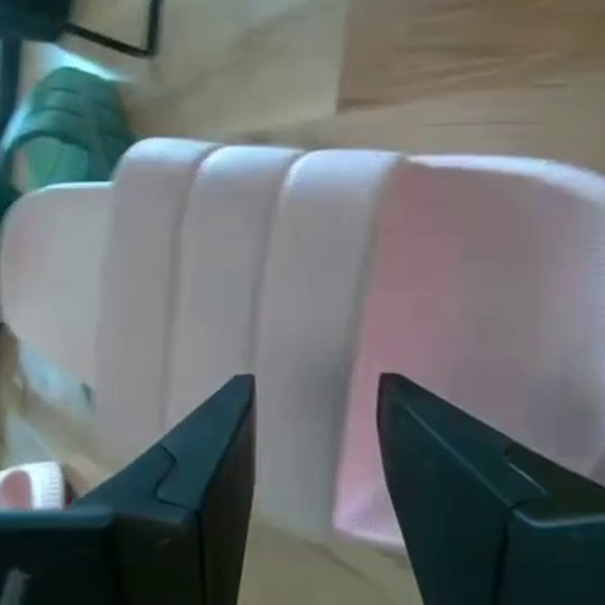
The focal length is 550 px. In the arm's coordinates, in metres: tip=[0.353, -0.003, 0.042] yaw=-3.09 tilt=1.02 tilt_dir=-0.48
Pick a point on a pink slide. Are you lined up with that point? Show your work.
Pink slide: pixel (315, 269)
Where the gripper would land if lowered straight down: (332, 396)
Gap right in the image ≈ -0.003 m
Gap up in the image ≈ 0.026 m
Image right, in the arm's axes = (cos(yaw), sin(yaw)) = (cos(-3.09), sin(-3.09)) = (-0.999, -0.052)
Image up, in the arm's axes = (-sin(yaw), cos(yaw)) = (0.052, -0.999)
Move = gap right × image right + gap up × image up = -0.003 × (-0.999, -0.052) + 0.026 × (0.052, -0.999) = (0.004, -0.026) m
Goal = tip + move = (0.353, -0.003) + (0.004, -0.026) = (0.357, -0.029) m
Length of the move = √(0.004² + (-0.026)²) = 0.026 m
Lined up (within 0.02 m)? 0.026 ≥ 0.02, so no
